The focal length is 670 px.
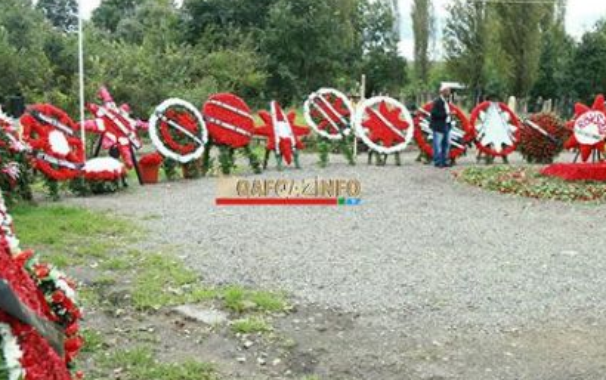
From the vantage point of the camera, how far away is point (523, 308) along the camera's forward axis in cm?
548

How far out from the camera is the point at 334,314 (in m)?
5.41

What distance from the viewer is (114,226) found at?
8.37 meters

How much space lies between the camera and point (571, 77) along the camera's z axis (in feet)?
108

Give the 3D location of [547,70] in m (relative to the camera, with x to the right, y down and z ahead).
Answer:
(12.48, -6.11, 33.61)

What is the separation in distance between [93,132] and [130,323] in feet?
27.8

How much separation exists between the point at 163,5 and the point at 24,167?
2825 cm

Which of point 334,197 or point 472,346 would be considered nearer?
point 472,346

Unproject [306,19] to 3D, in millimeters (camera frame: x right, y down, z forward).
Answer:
(148, -6335, 25093)

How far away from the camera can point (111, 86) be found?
64.7 feet

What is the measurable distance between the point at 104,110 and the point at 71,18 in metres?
38.2

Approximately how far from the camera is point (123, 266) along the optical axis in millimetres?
6683

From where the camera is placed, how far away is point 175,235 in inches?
317

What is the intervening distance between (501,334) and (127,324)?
281 centimetres

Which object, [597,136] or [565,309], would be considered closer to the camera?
[565,309]

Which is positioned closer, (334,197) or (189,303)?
(189,303)

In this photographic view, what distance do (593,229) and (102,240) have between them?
19.6ft

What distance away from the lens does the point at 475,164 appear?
14.1 meters

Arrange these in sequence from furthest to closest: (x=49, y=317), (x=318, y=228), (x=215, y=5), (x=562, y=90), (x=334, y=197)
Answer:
(x=562, y=90)
(x=215, y=5)
(x=334, y=197)
(x=318, y=228)
(x=49, y=317)

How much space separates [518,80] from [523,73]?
0.40 m

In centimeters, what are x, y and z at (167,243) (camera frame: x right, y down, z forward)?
(-152, 60, 770)

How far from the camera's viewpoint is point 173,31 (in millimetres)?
26714

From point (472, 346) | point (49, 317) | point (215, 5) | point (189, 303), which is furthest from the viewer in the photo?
point (215, 5)
